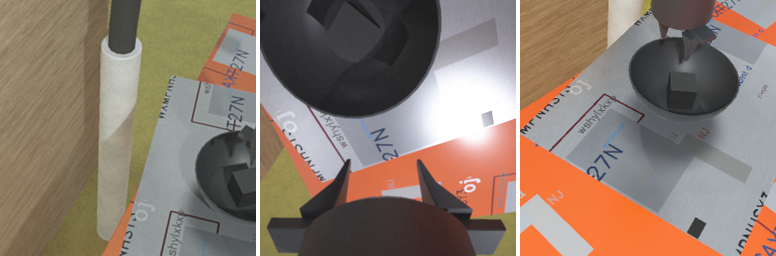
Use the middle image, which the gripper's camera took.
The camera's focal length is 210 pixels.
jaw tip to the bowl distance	18cm
